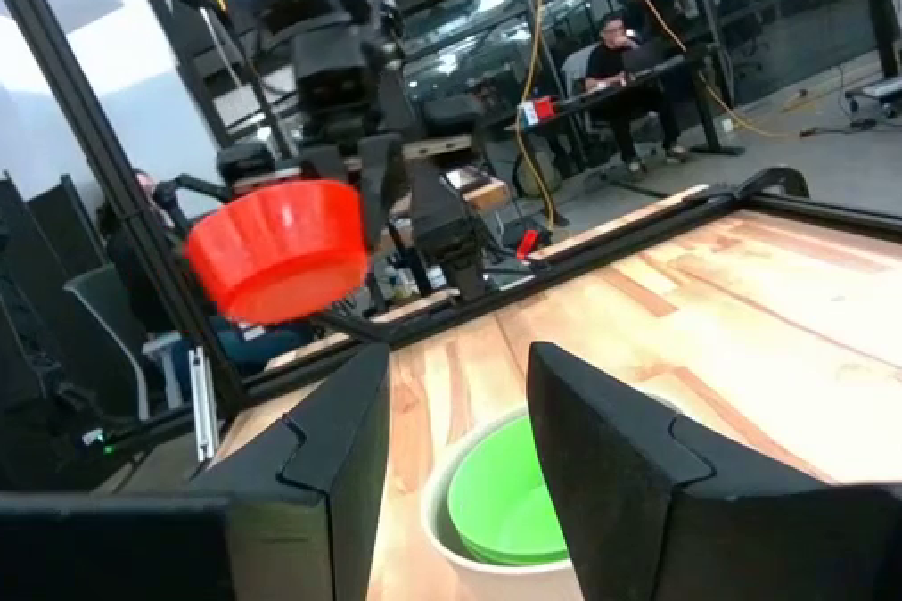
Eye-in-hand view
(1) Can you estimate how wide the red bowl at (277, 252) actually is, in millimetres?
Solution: I'd say 100 millimetres.
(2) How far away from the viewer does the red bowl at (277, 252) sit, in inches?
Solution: About 12.6 inches from the camera.
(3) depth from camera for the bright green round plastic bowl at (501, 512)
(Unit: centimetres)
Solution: 33.7 centimetres, roughly.
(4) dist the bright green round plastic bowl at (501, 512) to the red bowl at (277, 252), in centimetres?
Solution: About 19.7 centimetres apart.
